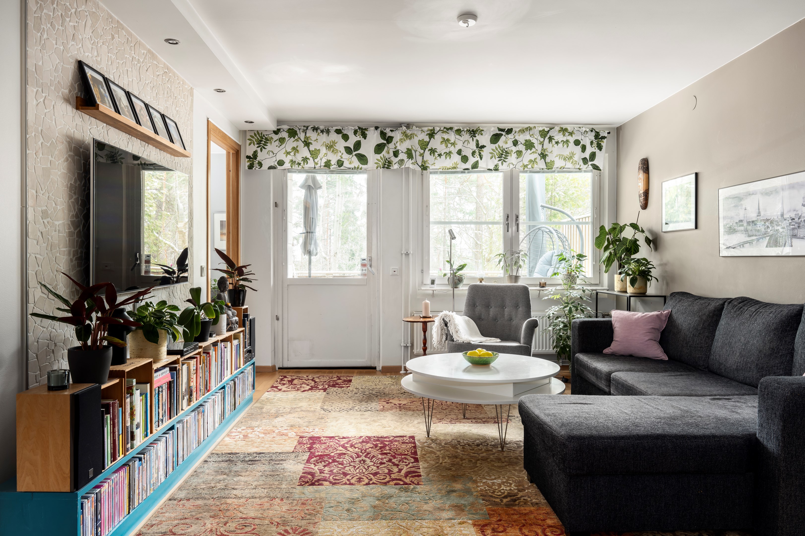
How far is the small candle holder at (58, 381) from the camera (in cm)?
207.6
